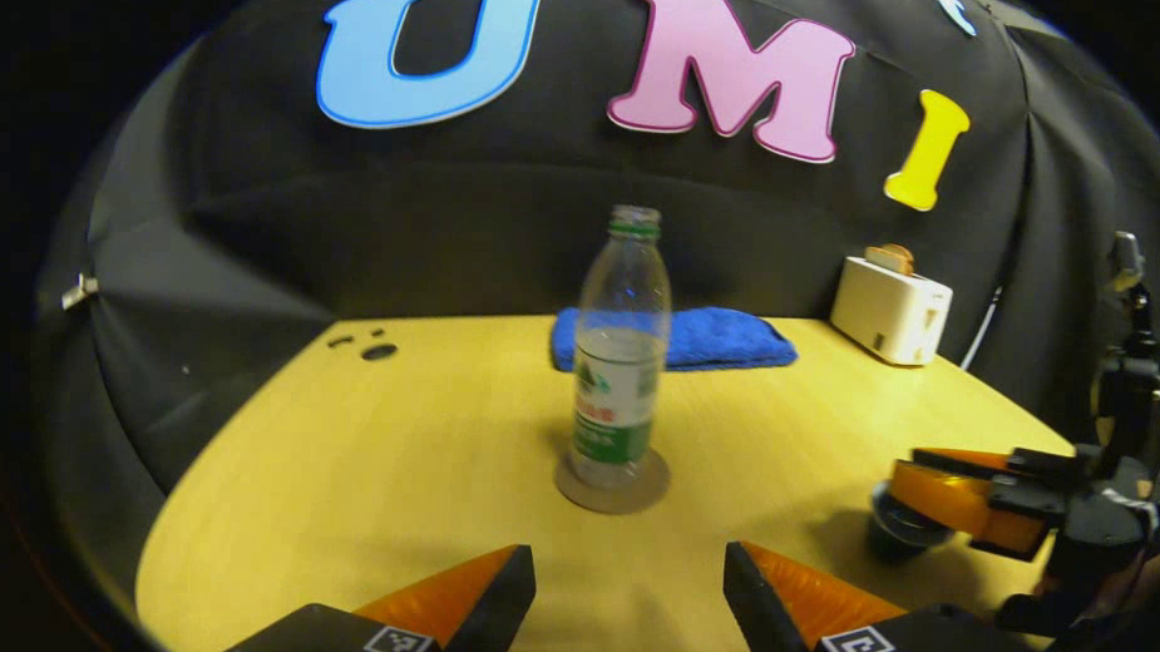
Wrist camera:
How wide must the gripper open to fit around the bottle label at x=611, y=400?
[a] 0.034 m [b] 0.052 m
[b]
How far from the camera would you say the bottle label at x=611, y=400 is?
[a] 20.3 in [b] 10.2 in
[b]
